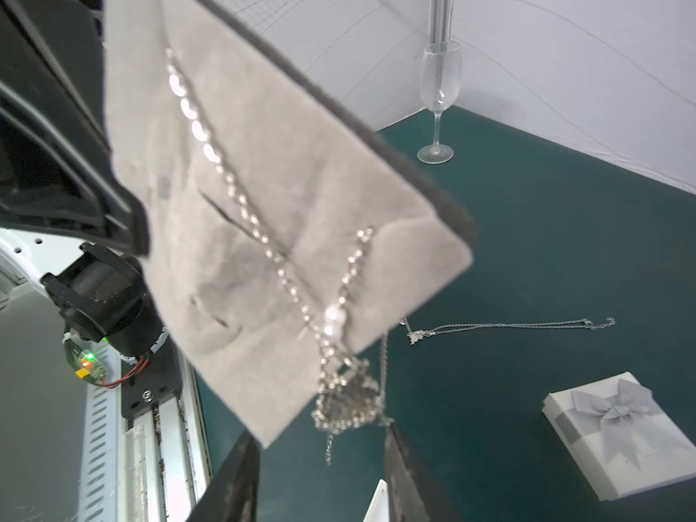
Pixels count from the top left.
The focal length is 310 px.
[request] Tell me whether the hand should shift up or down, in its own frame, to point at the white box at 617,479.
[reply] down
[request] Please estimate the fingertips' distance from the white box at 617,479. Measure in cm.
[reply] 28.1
